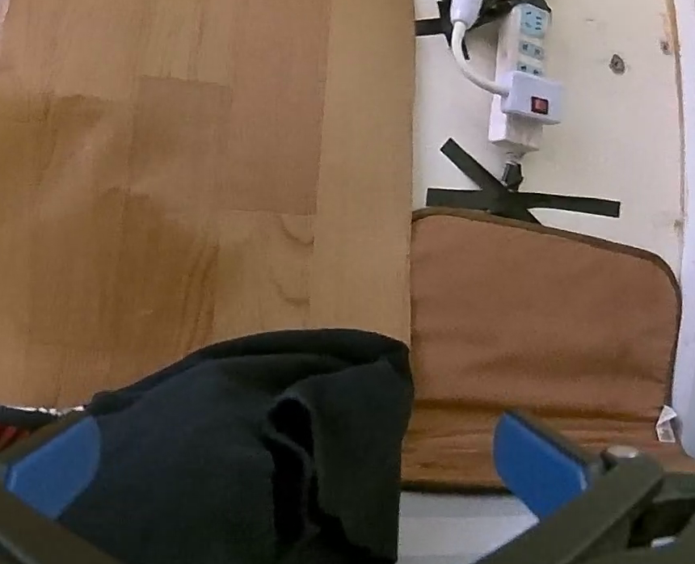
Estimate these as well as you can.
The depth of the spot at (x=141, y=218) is 20 inches.
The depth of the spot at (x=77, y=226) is 20 inches.
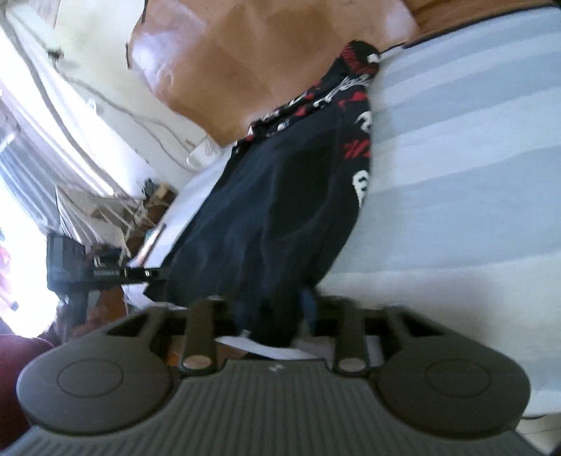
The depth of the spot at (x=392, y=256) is 6 inches.
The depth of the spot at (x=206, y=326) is 3 inches.
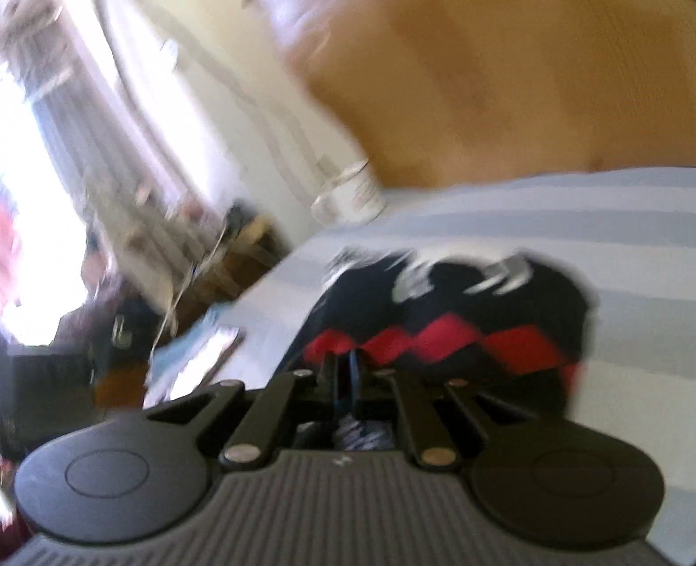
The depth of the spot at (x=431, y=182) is 20 inches.
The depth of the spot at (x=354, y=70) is 17 inches.
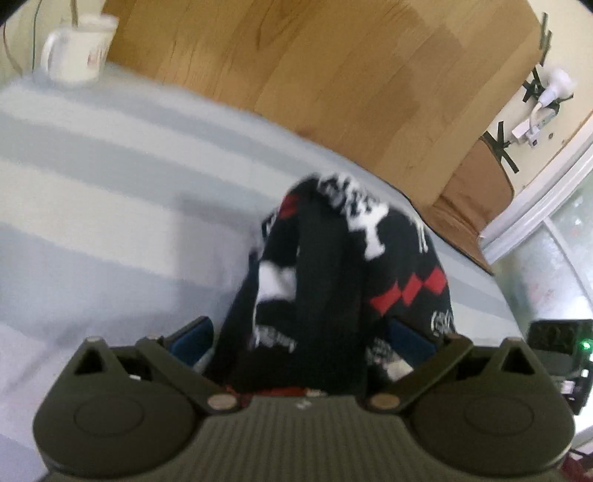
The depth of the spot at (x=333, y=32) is 13 inches.
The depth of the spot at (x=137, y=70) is 11 inches.
